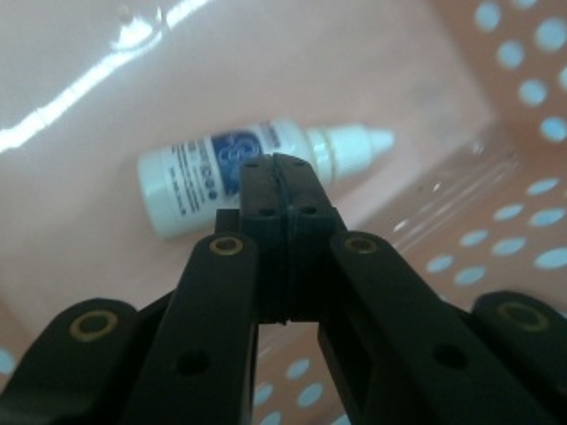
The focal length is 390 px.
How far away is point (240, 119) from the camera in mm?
143

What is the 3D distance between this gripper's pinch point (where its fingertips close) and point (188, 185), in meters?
0.032

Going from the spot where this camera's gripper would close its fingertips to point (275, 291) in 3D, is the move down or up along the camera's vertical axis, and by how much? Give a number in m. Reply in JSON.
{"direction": "down", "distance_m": 0.022}

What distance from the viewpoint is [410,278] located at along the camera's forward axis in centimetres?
7.0

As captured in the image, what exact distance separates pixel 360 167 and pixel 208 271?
0.093 meters

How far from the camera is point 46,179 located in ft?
0.438

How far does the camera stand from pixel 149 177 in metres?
0.124

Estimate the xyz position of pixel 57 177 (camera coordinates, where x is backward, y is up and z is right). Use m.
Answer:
(-0.134, 0.013, -0.083)

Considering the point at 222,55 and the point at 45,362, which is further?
the point at 222,55

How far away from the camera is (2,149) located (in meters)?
0.130

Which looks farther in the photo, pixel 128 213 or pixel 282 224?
pixel 128 213

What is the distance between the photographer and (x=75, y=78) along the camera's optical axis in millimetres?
133

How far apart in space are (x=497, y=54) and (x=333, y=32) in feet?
0.187

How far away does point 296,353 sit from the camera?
0.137 m

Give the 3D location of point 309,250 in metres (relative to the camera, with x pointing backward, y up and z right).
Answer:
(-0.085, -0.008, 0.005)

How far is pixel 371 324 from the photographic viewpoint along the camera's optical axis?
0.061m

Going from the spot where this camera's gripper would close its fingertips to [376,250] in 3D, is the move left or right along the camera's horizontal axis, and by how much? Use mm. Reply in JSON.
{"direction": "right", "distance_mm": 23}

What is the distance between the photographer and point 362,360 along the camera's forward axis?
0.228 feet

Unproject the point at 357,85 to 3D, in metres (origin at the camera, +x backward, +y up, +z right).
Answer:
(-0.150, 0.048, 0.028)

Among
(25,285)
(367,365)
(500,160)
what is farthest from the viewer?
(500,160)

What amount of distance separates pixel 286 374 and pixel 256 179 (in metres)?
0.070

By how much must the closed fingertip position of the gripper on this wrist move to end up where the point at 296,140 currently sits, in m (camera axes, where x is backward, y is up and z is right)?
(-0.020, 0.019, 0.008)

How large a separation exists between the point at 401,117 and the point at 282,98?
0.047m

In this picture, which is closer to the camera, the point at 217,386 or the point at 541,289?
the point at 217,386

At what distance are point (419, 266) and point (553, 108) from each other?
0.068m

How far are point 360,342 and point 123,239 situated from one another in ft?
0.336

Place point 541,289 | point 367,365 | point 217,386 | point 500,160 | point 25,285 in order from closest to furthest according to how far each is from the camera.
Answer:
1. point 217,386
2. point 367,365
3. point 541,289
4. point 25,285
5. point 500,160
